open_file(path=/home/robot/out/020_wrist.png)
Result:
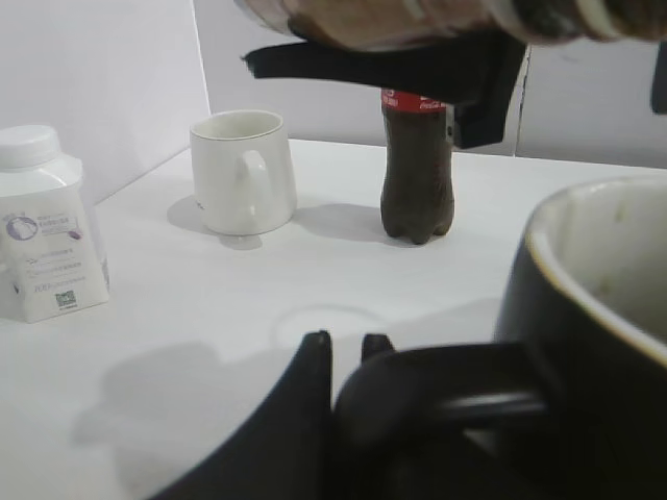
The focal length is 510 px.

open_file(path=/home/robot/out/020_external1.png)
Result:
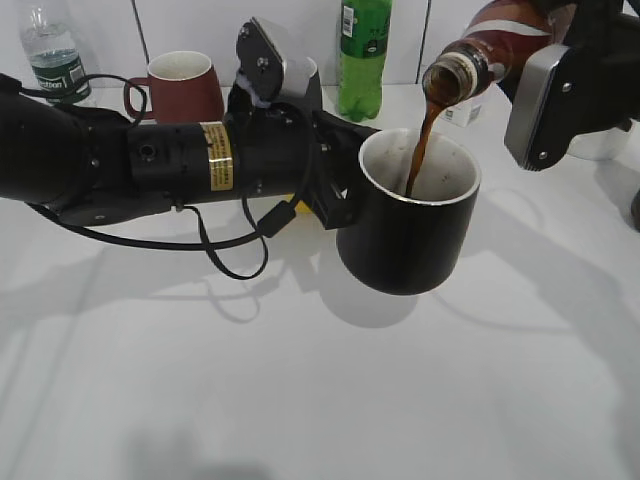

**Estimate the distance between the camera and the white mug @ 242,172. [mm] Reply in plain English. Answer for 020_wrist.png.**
The camera is 412 millimetres from the white mug @ 242,172.

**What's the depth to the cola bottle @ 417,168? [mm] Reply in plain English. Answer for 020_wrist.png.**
Estimated at 394 millimetres.

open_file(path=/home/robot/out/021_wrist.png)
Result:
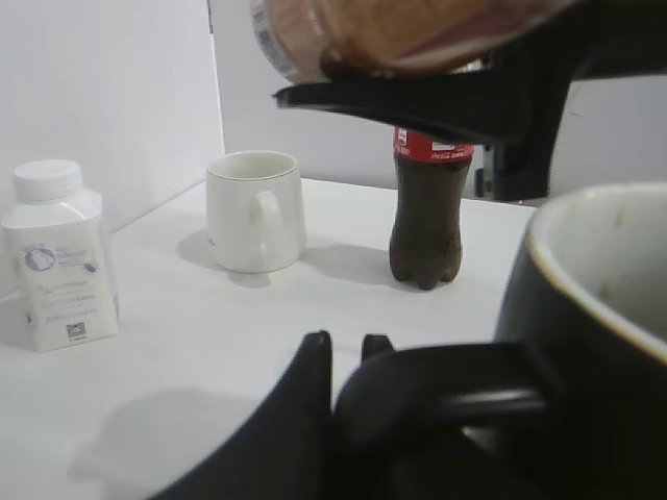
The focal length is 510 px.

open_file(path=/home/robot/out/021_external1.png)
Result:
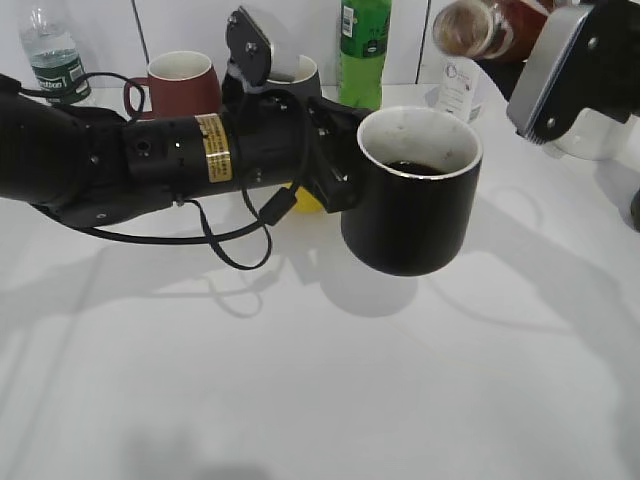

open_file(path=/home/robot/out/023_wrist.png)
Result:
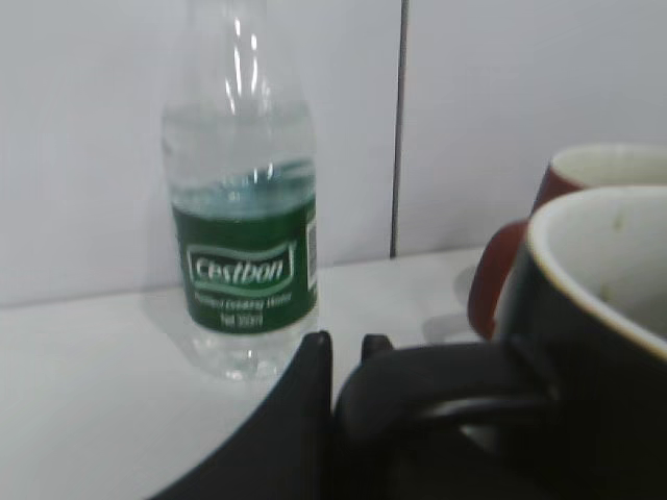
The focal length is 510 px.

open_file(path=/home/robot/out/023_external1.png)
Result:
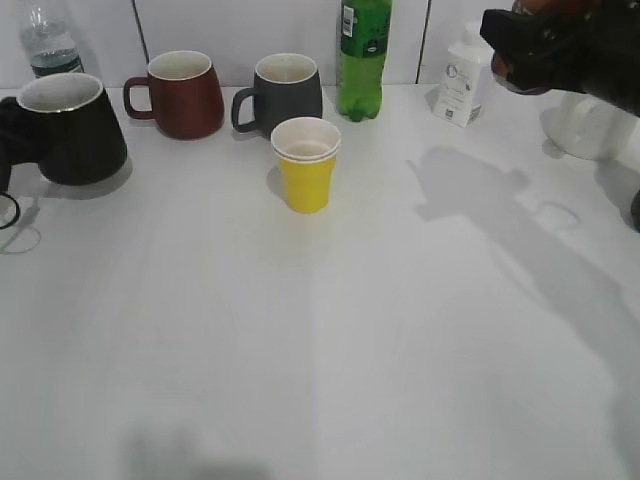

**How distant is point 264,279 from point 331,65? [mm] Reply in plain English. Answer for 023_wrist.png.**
Somewhere around 128 millimetres.

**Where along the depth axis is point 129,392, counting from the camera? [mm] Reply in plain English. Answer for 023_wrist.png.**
It's about 216 millimetres away.

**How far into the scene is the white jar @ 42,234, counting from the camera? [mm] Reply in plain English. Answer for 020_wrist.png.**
327 millimetres or so.

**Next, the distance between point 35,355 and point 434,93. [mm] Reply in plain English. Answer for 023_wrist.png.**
The distance is about 241 millimetres.

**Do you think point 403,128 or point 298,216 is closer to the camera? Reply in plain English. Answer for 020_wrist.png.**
Point 403,128 is closer.

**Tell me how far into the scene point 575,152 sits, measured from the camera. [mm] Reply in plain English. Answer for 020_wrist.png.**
I'd estimate 586 millimetres.

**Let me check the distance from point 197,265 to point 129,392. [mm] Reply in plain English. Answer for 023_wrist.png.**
roughly 65 millimetres

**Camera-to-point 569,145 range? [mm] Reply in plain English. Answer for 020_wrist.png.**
Close to 585 millimetres.

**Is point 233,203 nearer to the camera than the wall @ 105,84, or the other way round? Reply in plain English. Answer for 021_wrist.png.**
Point 233,203, I think.

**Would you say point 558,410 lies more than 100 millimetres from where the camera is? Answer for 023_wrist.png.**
no

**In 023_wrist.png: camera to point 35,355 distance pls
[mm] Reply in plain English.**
That's 238 millimetres.

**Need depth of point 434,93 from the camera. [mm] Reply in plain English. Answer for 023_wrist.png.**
Roughly 289 millimetres.

